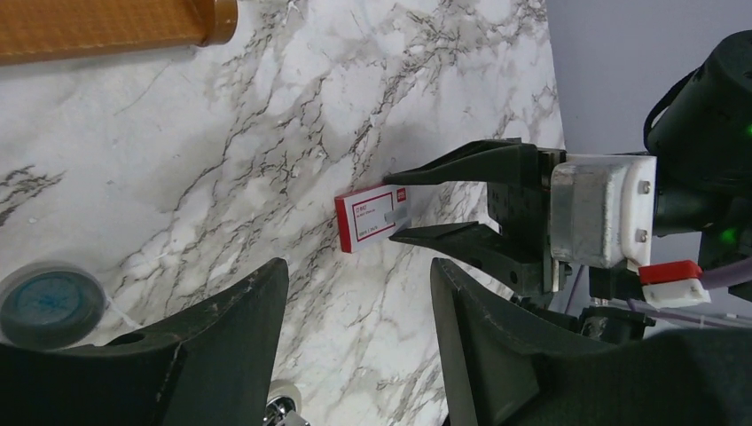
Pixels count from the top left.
More than 6 cm wide: is that true of the small red-and-white staple box? Answer yes or no.
No
How far is the small red-and-white staple box from where the picture was taken? Round it.
The camera is 28 cm from the small red-and-white staple box.
Looking at this photo, what's the depth of the wooden rack? Round it.
Its depth is about 14 cm.
